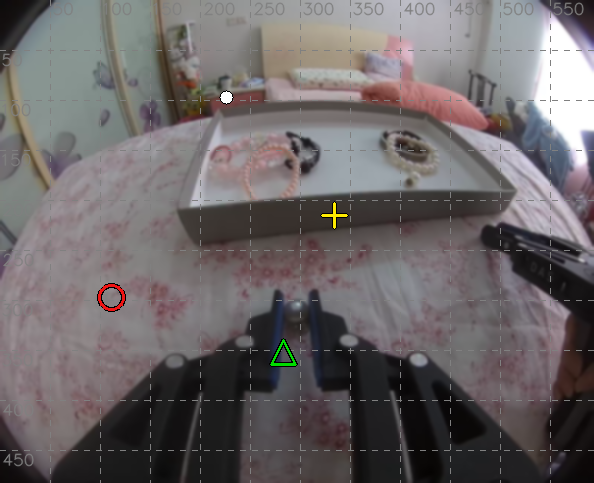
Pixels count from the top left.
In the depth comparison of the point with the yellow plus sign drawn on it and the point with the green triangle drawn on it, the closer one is the point with the green triangle drawn on it.
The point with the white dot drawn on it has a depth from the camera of 148.6 centimetres.
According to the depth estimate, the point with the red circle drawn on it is 12.4 centimetres from the camera.
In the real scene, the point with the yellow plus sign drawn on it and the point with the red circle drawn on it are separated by 17.4 centimetres, point to point.
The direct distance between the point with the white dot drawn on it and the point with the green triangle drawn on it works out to 191.3 centimetres.
